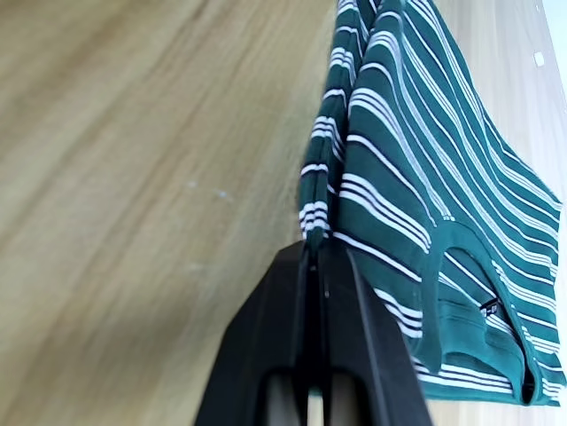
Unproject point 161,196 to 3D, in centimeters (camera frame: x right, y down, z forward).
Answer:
(-4.2, -1.1, 8.9)

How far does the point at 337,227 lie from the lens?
104 mm

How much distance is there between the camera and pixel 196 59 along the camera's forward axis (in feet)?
0.333

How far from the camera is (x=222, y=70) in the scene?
107 mm

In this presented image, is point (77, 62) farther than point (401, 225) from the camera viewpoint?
No

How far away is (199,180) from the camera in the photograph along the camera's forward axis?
96mm

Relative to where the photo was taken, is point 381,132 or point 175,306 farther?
point 381,132

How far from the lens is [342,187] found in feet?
0.359

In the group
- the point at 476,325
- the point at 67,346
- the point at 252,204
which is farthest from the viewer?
the point at 476,325

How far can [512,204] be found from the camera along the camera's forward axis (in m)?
0.254

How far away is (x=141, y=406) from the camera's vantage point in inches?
3.10

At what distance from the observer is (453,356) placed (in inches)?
6.21

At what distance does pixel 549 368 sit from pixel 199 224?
0.331m

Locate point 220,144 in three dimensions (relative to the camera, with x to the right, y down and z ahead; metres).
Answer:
(-0.026, -0.033, 0.102)

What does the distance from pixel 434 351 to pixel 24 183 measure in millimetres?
185

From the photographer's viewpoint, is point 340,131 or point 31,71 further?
point 340,131

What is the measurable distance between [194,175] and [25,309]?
59mm

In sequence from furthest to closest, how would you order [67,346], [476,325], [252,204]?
[476,325] → [252,204] → [67,346]

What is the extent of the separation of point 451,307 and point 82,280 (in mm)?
182

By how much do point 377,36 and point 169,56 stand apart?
0.388ft

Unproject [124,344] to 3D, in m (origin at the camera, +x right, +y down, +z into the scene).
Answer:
(-0.048, 0.033, 0.079)

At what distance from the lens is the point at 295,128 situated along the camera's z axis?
0.119m
